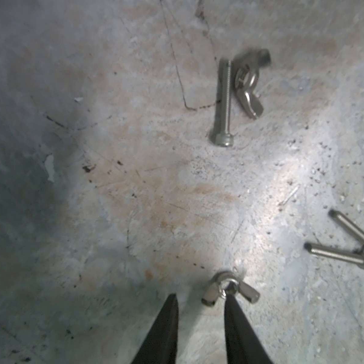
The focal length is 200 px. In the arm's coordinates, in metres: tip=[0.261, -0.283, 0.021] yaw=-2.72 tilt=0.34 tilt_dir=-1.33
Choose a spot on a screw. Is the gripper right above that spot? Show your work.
Screw: at (223, 103)
Going straight down, the gripper lands at: (200, 277)
Offset right in the picture: about 0.011 m
Offset up in the picture: about 0.085 m
Picture right, in the arm's axes = (cos(yaw), sin(yaw)) = (cos(-2.72), sin(-2.72)) = (-0.912, -0.409)
Picture up, in the arm's axes = (-sin(yaw), cos(yaw)) = (0.409, -0.912)
Move = offset right * picture right + offset up * picture up = 0.011 * (-0.912, -0.409) + 0.085 * (0.409, -0.912) = (0.025, -0.082) m
Goal = tip + move = (0.261, -0.283) + (0.025, -0.082) = (0.286, -0.365) m
Length of the move = sqrt(0.025^2 + (-0.082)^2) = 0.086 m
Lined up (within 0.02 m)? 0.086 >= 0.02, so no
